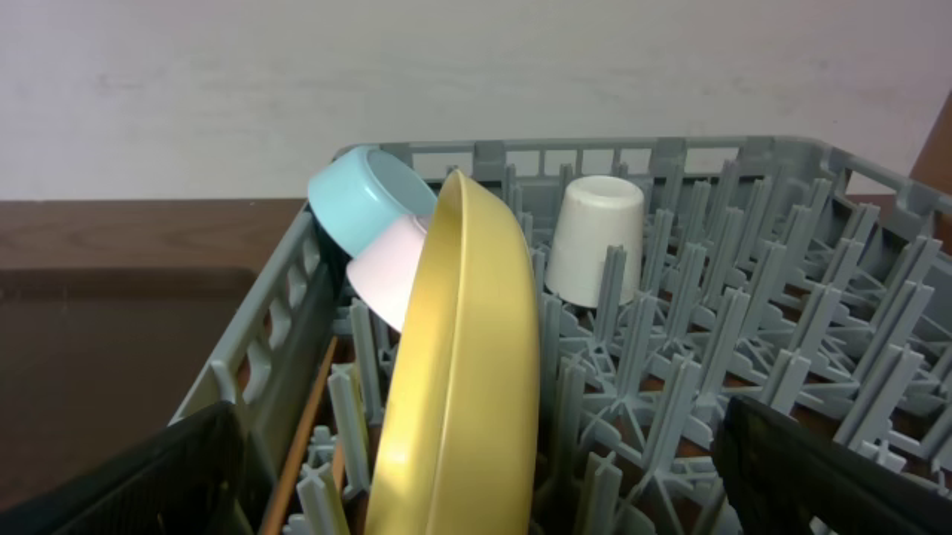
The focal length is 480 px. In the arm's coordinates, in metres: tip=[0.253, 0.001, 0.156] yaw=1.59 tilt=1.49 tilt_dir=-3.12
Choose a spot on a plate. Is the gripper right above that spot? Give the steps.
Plate: at (463, 370)
Spot straight below the gripper: (470, 441)
Gap right in the picture ≈ -0.001 m
Gap up in the picture ≈ -0.001 m
Picture right, in the arm's axes = (cos(yaw), sin(yaw)) = (cos(1.59), sin(1.59)) = (-0.019, 1.000)
Picture up, in the arm's axes = (-sin(yaw), cos(yaw)) = (-1.000, -0.019)
Move = gap right × picture right + gap up × picture up = -0.001 × (-0.019, 1.000) + (-0.001) × (-1.000, -0.019) = (0.001, -0.001) m
Target = tip + move = (0.253, 0.001) + (0.001, -0.001) = (0.254, 0.000) m
Distance to move = √(0.001² + (-0.001)²) = 0.001 m
Lined up (within 0.02 m)? 0.001 < 0.02, so yes
